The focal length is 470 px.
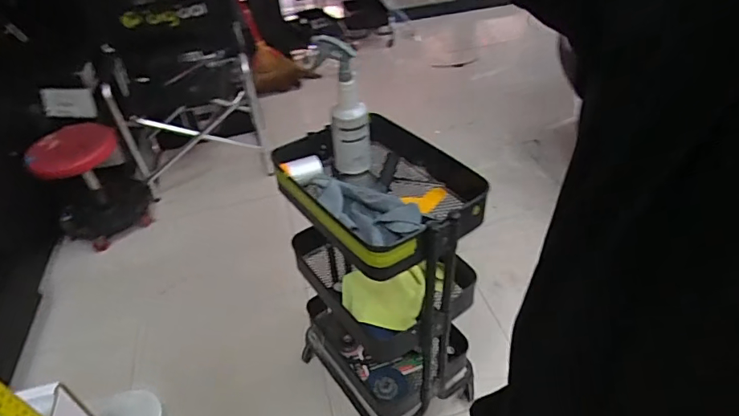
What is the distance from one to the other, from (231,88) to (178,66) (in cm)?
29.1

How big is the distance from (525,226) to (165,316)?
150.6 cm

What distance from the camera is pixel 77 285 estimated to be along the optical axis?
1907 millimetres

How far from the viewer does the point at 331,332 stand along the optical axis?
4.545ft

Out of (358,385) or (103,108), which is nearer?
(358,385)

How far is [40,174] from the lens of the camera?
1.973 metres

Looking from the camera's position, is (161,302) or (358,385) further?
(161,302)

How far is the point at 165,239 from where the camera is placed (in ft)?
7.080

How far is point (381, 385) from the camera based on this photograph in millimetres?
1300

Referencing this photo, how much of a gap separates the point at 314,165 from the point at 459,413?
0.864 m

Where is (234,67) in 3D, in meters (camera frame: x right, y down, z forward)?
(-0.734, -0.761, 2.551)

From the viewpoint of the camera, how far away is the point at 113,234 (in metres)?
2.184

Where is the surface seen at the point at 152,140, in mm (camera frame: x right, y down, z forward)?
(-1219, -381, 2638)

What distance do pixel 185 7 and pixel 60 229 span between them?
47.53 inches

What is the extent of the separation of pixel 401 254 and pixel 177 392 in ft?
3.326

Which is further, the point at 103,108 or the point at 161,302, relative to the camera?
the point at 103,108

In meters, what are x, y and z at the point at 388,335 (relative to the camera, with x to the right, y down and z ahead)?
(0.043, 0.289, 1.068)

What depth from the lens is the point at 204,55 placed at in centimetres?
250.8

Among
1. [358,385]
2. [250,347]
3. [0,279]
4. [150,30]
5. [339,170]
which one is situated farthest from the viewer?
[150,30]

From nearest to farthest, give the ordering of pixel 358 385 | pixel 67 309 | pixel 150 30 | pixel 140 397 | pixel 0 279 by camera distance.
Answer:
1. pixel 140 397
2. pixel 358 385
3. pixel 67 309
4. pixel 0 279
5. pixel 150 30

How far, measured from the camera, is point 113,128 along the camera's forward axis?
2.113m

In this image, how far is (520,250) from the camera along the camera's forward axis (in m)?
2.037

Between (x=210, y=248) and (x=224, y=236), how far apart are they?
0.094 meters
